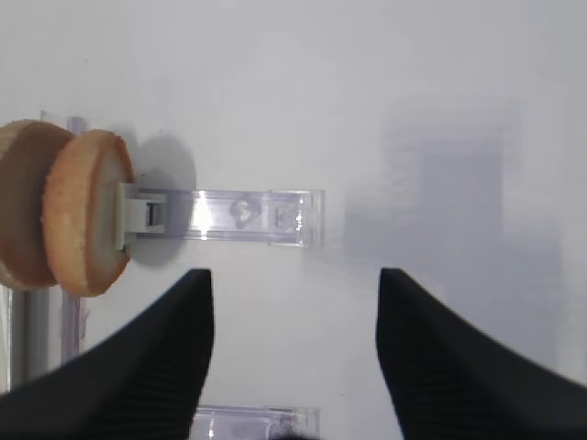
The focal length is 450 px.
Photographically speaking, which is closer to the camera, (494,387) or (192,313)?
(494,387)

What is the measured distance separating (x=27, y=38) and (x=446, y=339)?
343mm

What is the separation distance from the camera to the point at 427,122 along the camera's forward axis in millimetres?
297

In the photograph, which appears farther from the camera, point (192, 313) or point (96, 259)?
point (96, 259)

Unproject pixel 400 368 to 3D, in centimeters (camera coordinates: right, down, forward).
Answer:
(2.3, 3.7, 10.2)

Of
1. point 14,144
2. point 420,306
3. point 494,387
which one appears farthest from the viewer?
point 14,144

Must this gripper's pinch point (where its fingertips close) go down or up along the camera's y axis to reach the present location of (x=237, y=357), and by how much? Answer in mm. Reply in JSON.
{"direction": "down", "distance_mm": 79}

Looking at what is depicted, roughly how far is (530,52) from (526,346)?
19.2 centimetres

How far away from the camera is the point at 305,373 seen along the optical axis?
1.003 ft

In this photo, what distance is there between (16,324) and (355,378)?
23.7 centimetres

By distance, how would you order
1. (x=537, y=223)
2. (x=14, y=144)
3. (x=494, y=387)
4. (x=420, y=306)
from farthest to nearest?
(x=537, y=223) → (x=14, y=144) → (x=420, y=306) → (x=494, y=387)

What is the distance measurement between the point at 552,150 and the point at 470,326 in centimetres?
25.2

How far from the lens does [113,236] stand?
25.7cm

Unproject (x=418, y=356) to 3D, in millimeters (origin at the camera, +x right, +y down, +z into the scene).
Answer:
(24, 30, 89)

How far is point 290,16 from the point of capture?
301 millimetres

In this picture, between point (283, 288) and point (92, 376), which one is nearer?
point (92, 376)

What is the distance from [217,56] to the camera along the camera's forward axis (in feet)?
1.00

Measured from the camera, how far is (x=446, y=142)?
0.973 feet

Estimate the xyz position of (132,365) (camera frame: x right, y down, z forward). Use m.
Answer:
(-0.026, 0.026, 0.073)

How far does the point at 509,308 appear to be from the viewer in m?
0.30

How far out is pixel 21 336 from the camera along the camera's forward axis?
1.028 ft

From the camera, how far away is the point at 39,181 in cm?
23.8

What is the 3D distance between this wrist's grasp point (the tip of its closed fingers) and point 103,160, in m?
0.15

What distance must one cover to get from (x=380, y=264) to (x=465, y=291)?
0.191ft

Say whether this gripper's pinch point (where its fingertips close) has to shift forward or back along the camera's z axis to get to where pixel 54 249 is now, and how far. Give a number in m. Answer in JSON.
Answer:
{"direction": "forward", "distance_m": 0.098}

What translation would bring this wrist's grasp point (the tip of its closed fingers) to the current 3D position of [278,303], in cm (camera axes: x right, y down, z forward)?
(-1.2, 4.2, 18.3)

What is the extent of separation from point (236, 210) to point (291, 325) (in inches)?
3.44
